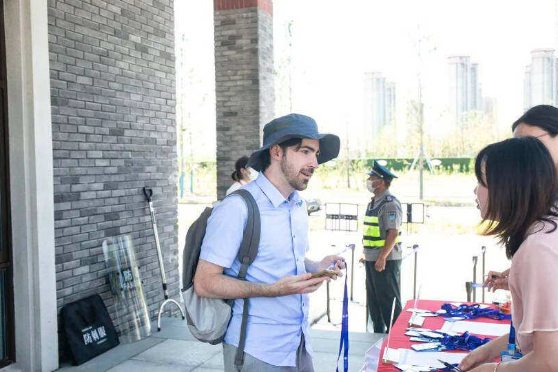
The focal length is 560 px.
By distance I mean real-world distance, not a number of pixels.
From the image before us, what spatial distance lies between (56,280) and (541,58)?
59525 mm

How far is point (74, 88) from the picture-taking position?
511cm

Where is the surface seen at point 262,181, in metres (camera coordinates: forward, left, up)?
(2.46, 0.07, 0.02)

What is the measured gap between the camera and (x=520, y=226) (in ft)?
5.31

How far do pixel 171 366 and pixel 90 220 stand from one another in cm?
157

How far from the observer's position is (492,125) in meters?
49.8

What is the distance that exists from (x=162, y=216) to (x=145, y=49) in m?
1.88

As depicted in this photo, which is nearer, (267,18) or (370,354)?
(370,354)

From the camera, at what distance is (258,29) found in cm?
848

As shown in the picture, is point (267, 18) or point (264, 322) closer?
point (264, 322)

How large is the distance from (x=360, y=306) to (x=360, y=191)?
71.9ft

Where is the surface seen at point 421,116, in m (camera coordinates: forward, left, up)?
(22.88, -5.82, 2.83)

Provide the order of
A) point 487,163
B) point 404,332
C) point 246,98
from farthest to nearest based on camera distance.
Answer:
point 246,98 → point 404,332 → point 487,163

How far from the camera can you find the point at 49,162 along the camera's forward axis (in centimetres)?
475

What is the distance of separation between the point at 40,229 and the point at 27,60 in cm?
137

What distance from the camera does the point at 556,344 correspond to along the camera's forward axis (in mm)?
1505

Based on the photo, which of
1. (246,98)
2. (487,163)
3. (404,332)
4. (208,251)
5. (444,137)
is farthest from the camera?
(444,137)

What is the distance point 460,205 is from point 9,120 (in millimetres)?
19519

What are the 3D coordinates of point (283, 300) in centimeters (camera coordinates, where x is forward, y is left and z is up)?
(237, -2, -48)

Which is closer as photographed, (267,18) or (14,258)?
(14,258)

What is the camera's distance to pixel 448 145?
4646 centimetres

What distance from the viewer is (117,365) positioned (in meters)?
5.00

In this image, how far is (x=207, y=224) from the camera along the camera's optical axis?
91.5 inches
